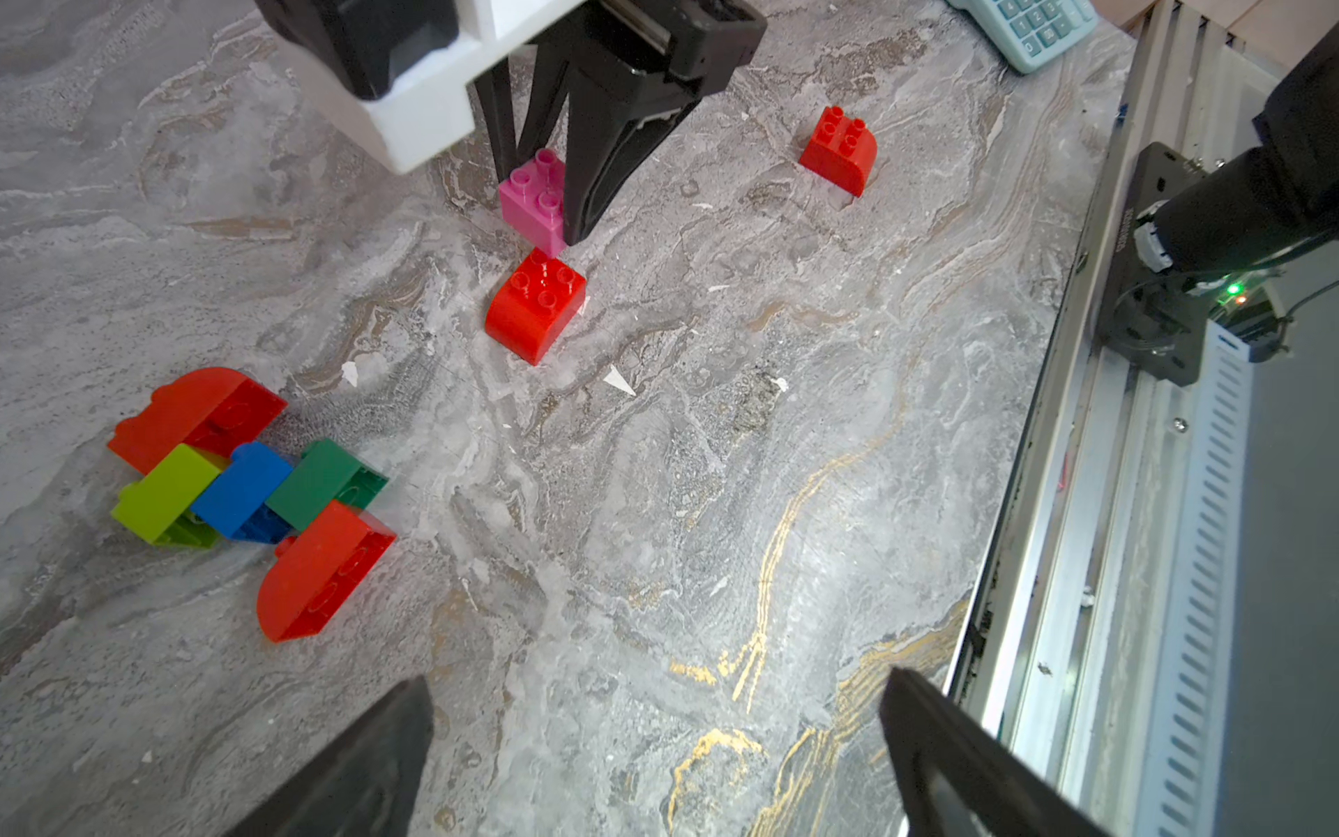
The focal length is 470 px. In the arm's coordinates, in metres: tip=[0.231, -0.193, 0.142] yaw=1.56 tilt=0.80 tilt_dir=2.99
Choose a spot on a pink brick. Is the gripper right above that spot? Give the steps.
Pink brick: pixel (532, 190)
Where the gripper would land: (615, 639)
Gap right in the picture ≈ -0.045 m
Gap up in the picture ≈ 0.175 m
Picture right, in the arm's axes = (cos(yaw), sin(yaw)) = (cos(1.56), sin(1.56)) = (0.011, 1.000)
Picture up, in the arm's axes = (-sin(yaw), cos(yaw)) = (-1.000, 0.011)
Move = gap right · picture right + gap up · picture up = -0.045 · (0.011, 1.000) + 0.175 · (-1.000, 0.011) = (-0.175, -0.043) m
New position = tip + move = (0.231, -0.193) + (-0.175, -0.043) = (0.056, -0.236) m
Length of the move = √((-0.175)² + (-0.043)²) = 0.180 m
Lined up (within 0.02 m)? 0.180 ≥ 0.02, so no
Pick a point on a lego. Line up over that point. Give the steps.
Lego: pixel (537, 303)
Where the gripper would land: (615, 639)
Gap right in the picture ≈ -0.044 m
Gap up in the picture ≈ 0.147 m
Picture right, in the arm's axes = (cos(yaw), sin(yaw)) = (cos(1.56), sin(1.56)) = (0.011, 1.000)
Picture up, in the arm's axes = (-sin(yaw), cos(yaw)) = (-1.000, 0.011)
Move = gap right · picture right + gap up · picture up = -0.044 · (0.011, 1.000) + 0.147 · (-1.000, 0.011) = (-0.147, -0.042) m
New position = tip + move = (0.231, -0.193) + (-0.147, -0.042) = (0.084, -0.235) m
Length of the move = √((-0.147)² + (-0.042)²) = 0.153 m
Already lined up (within 0.02 m)? 0.153 ≥ 0.02, so no
